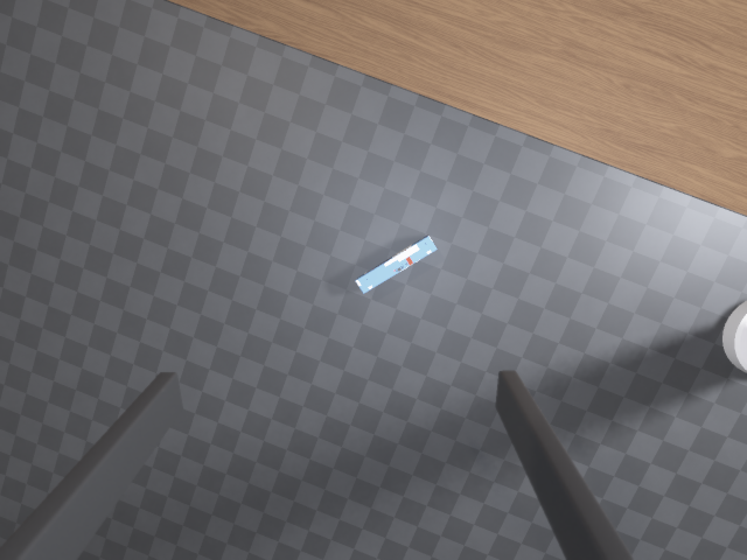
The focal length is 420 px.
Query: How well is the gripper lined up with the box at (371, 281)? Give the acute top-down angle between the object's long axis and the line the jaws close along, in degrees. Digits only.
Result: 32
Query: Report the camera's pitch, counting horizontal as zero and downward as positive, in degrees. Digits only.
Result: 81
